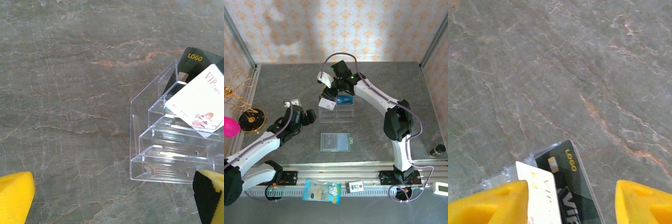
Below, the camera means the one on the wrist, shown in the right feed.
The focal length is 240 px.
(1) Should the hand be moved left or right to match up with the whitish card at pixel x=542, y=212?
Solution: left
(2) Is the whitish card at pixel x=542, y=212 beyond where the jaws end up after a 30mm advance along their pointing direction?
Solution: yep
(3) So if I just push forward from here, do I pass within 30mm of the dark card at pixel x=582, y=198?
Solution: nope
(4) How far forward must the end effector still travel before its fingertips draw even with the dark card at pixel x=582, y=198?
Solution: 1.6in
